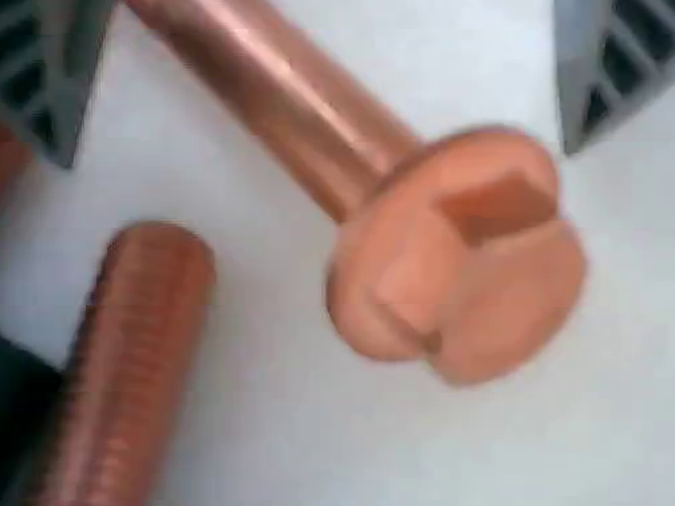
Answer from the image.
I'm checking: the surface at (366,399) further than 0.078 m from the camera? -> yes
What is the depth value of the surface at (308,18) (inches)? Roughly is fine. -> 5 in
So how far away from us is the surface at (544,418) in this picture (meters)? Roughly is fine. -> 0.15 m
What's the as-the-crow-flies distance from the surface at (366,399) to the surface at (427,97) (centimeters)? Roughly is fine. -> 7 cm
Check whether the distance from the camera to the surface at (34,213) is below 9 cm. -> no
